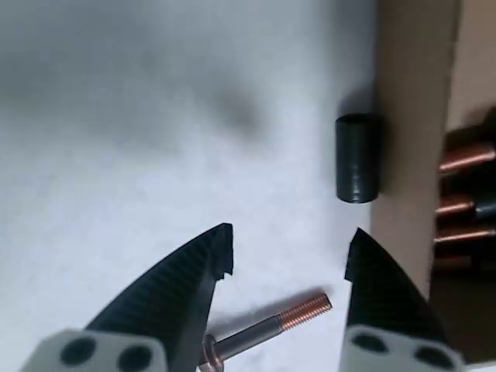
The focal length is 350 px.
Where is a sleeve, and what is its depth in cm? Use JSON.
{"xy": [356, 157], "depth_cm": 14.4}
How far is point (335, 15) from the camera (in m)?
0.136
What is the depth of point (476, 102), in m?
0.152
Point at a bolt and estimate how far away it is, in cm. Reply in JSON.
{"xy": [267, 326], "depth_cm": 18.3}
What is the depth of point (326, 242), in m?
0.175
